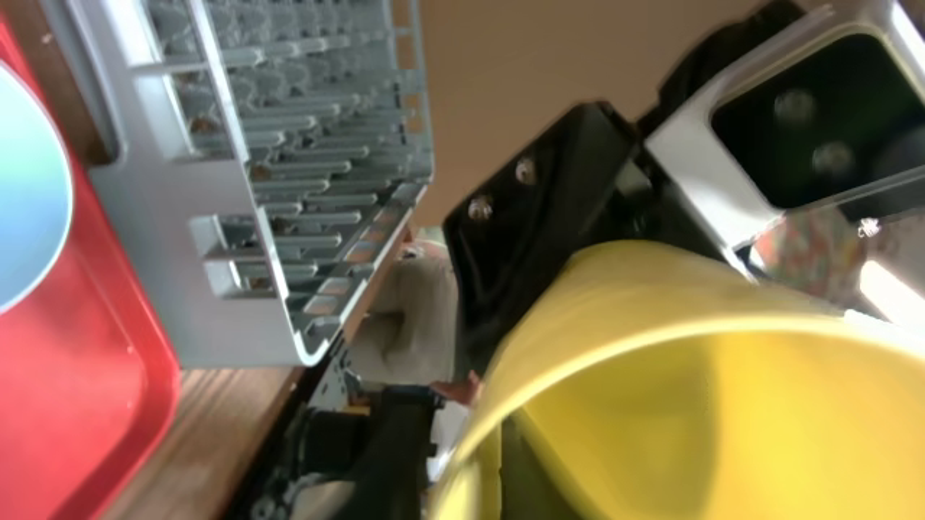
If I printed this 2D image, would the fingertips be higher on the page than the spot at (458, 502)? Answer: Yes.
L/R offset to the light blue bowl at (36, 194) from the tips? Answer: Maybe 19.6 cm to the left.
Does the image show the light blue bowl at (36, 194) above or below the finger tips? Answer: The light blue bowl at (36, 194) appears above the finger tips in the image.
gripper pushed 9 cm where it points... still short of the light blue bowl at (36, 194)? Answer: yes
